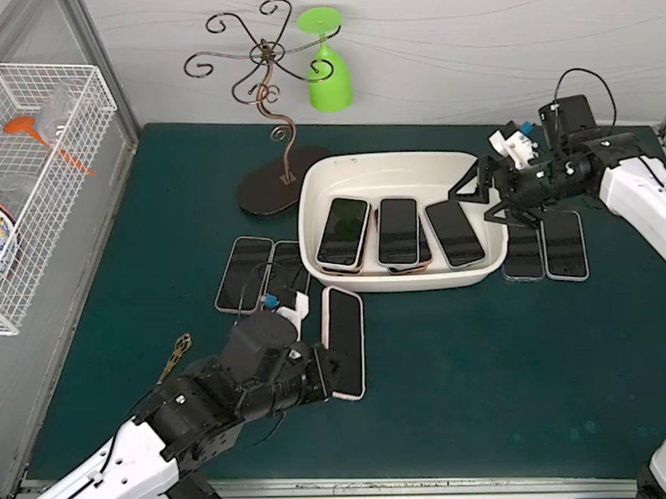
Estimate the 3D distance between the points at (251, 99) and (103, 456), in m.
0.497
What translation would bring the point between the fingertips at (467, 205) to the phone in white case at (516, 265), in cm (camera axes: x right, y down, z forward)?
11.0, 11.3, 13.9
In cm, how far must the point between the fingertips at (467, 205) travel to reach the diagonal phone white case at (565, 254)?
26.7
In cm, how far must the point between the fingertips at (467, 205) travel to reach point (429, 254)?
17.2
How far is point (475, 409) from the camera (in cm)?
85.9
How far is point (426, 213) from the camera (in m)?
1.089
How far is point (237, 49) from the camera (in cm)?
93.5
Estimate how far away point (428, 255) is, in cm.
100.7
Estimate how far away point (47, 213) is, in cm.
66.3
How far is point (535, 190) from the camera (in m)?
0.770
